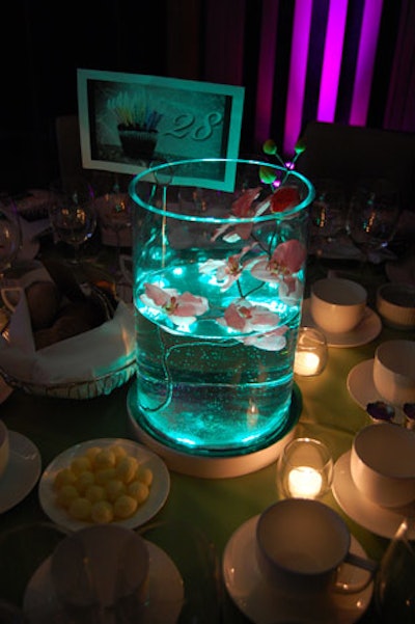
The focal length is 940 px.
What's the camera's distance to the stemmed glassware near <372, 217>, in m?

1.264 m

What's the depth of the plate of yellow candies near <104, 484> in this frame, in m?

0.900 m

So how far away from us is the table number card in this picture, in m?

1.049 m

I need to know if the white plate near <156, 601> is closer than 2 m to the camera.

yes

